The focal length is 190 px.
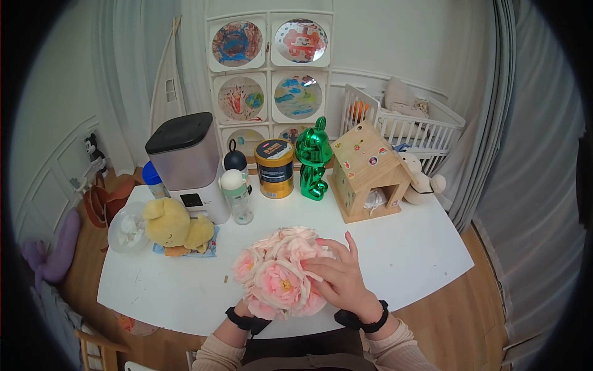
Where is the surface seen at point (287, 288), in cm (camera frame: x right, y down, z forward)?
(-1.9, 15.3, 24.3)

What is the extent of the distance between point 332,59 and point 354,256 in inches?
59.04

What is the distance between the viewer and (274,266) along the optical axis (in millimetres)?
250

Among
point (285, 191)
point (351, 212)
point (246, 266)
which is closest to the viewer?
point (246, 266)

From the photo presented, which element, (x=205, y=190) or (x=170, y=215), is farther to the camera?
(x=205, y=190)

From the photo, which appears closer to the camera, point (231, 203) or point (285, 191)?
point (231, 203)

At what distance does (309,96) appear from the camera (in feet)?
4.938

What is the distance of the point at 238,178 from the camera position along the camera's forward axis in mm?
480

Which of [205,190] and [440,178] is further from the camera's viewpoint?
[440,178]

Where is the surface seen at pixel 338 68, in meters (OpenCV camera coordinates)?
(0.301, -0.934, 1.354)

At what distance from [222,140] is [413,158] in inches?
64.03

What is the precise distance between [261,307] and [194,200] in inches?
14.48

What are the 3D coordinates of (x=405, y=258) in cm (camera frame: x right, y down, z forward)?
(32.4, 24.1, 49.5)

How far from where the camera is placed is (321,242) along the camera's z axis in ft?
0.951

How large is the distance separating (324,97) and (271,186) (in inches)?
46.96

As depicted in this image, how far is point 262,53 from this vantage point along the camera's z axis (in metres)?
1.199

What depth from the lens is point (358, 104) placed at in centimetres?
140.5

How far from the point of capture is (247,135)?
1747 mm

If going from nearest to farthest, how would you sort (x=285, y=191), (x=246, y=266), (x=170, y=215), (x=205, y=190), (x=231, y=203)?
1. (x=246, y=266)
2. (x=170, y=215)
3. (x=205, y=190)
4. (x=231, y=203)
5. (x=285, y=191)

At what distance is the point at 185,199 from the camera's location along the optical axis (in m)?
0.478

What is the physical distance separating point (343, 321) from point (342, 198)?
1.383 feet

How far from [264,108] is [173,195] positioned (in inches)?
49.65

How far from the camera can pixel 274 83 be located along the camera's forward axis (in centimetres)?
140.7
